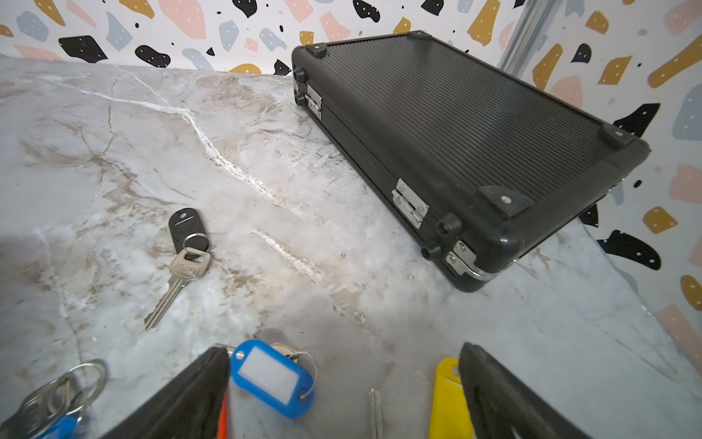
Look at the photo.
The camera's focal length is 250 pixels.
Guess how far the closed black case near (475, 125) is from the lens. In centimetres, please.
About 19.9 centimetres.

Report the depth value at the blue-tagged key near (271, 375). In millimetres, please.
About 130 millimetres.

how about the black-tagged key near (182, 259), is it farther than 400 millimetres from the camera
Nope.

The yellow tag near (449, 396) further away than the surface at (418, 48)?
Nope.

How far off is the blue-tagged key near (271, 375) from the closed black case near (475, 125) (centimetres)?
About 21.7 centimetres.

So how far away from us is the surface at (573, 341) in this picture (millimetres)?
About 163 millimetres.

